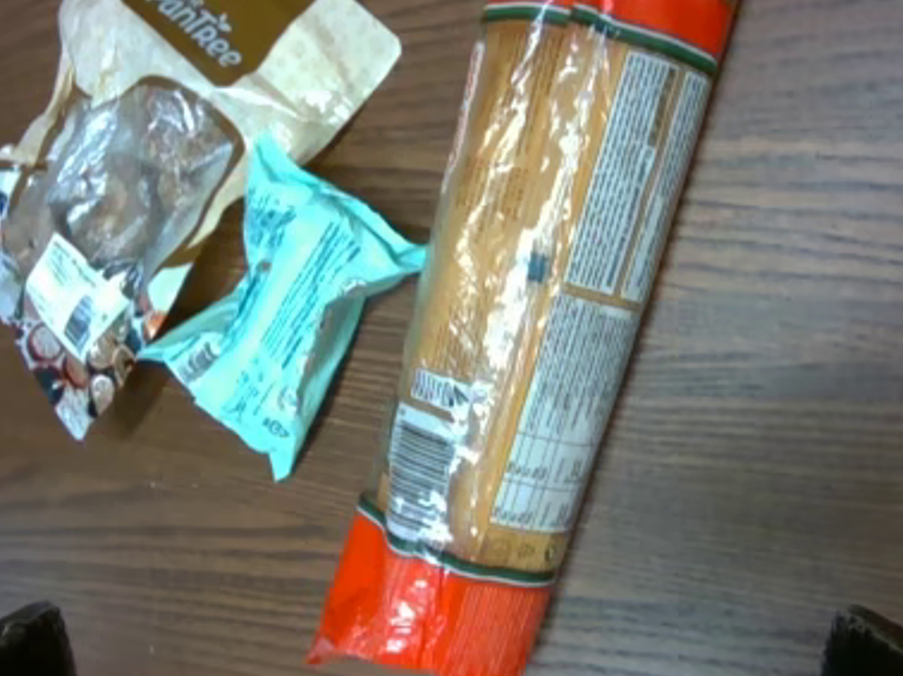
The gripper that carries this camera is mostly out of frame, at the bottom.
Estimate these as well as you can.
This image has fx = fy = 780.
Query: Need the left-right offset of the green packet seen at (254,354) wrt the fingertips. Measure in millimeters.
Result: Probably 78 millimeters left.
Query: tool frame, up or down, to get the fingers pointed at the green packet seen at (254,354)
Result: Shift down.
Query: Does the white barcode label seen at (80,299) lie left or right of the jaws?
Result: Left, I think.
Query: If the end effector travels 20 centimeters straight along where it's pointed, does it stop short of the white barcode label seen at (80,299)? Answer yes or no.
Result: yes
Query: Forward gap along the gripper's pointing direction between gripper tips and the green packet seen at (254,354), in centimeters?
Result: Still 21.5 centimeters.
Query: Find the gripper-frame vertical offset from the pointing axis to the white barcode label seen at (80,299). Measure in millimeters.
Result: Move the gripper 49 millimeters down.
